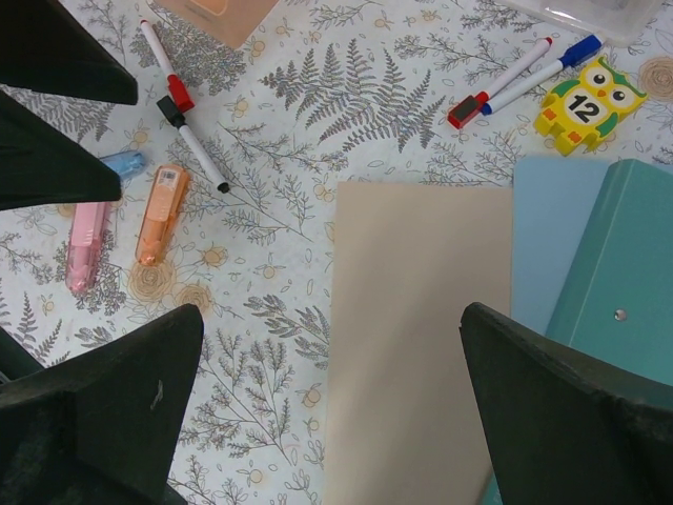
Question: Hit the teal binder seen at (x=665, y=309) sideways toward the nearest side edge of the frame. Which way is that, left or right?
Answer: Right

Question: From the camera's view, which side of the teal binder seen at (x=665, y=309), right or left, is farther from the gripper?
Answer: Right

